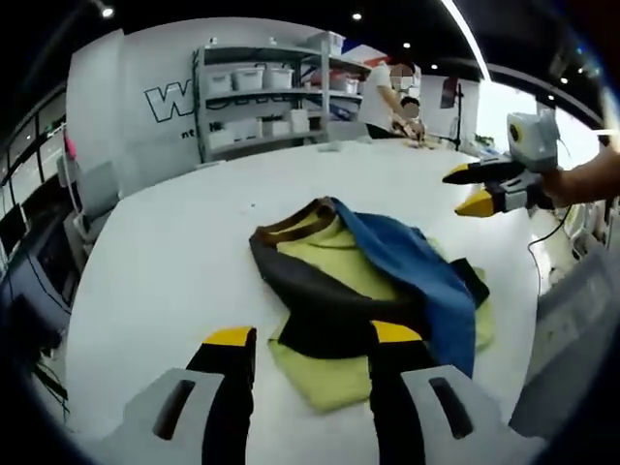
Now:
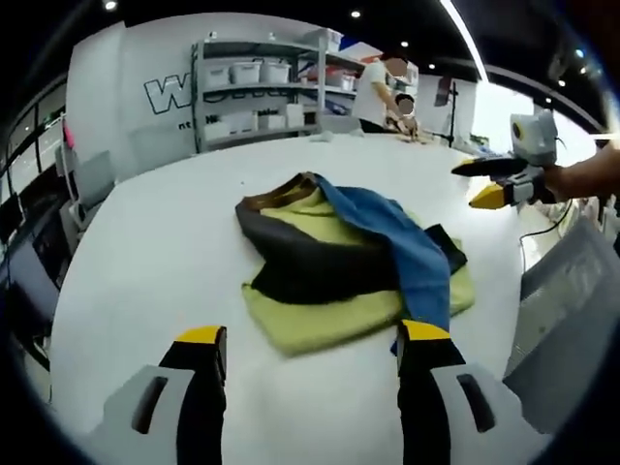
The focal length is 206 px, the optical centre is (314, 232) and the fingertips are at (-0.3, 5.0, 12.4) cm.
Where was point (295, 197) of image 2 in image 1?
[314, 227]
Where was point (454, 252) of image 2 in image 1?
[479, 287]
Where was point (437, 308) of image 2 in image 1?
[464, 353]
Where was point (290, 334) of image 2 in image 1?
[322, 391]
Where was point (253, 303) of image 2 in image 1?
[281, 359]
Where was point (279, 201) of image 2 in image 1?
[296, 233]
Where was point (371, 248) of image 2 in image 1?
[398, 290]
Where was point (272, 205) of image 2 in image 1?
[289, 238]
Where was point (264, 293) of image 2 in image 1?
[293, 348]
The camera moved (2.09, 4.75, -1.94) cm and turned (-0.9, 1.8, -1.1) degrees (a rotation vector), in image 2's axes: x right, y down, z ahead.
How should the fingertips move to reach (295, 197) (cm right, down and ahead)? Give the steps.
Same point in image 1: (314, 227)
Lens distortion: small
Corrected for the turn = (314, 227) rotated by (0.9, -1.8, 1.1) degrees = (308, 224)
Parallax in y = 224 - 197 = 27 px
Pixels from centre = 224 - 232 = -8 px
Depth = (focal length × move down - pixels from centre × move ahead) / parallax = (206 × 4.75 - (-8) × (-1.94)) / 27 = (978.5 - 15.52) / 27 = 962.98 / 27 = 35.7 cm
Right of the camera = (x - centre x) × depth / focal length = (295 - 314) × 35.7 / 206 = -3.3 cm
Down from the camera = (y - centre y) × depth / focal length = (197 - 232) × 35.7 / 206 = -6.1 cm
Offset = (right, down, depth) - fingertips = (-3.3, -6.1, 35.7) - (-0.3, 5.0, 12.4) = (-3.0, -11.1, 23.3) cm
Is that point where the fingertips would close? no
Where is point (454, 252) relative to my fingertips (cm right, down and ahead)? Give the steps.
Same point in image 1: (479, 287)
Lens distortion: too large to triangulate
Depth ≈ 24.1 cm
Right of the camera ≈ 19.9 cm
Down from the camera ≈ 2.9 cm
Offset = (right, down, depth) - fingertips = (19.9, 2.9, 24.1) - (-0.3, 5.0, 12.4) = (20.2, -2.1, 11.7) cm
Is that point where the fingertips would close? no
